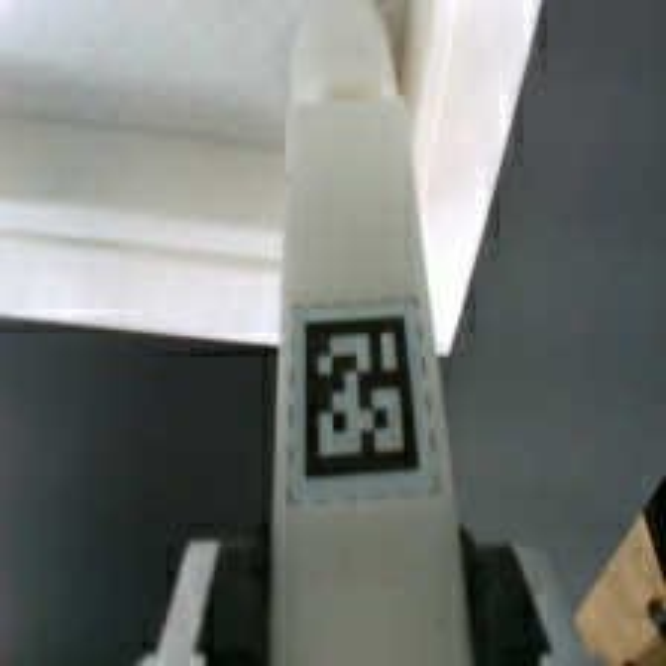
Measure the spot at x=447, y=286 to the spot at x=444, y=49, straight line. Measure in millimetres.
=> About 51 mm.
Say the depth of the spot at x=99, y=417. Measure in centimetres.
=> About 22.8 cm.
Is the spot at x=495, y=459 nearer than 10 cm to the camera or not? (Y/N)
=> N.
